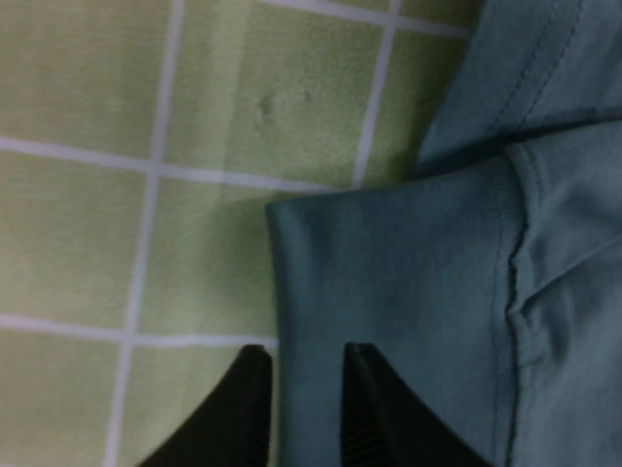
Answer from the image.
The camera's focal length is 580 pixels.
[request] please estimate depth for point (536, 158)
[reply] 141 mm
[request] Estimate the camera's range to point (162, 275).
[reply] 145 mm
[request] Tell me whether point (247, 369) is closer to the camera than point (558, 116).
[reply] Yes
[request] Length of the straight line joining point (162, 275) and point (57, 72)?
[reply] 53 mm
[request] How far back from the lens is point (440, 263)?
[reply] 142 mm
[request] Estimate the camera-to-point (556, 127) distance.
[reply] 146 mm
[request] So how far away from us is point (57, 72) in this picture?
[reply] 133 mm
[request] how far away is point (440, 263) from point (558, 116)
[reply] 46 mm
